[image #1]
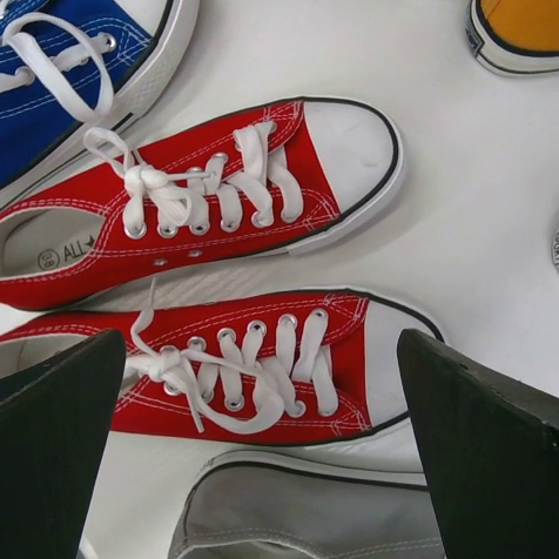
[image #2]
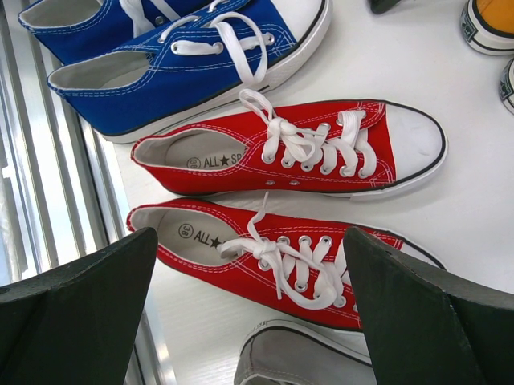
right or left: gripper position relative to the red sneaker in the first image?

right

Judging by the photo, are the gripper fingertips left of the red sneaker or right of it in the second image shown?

left

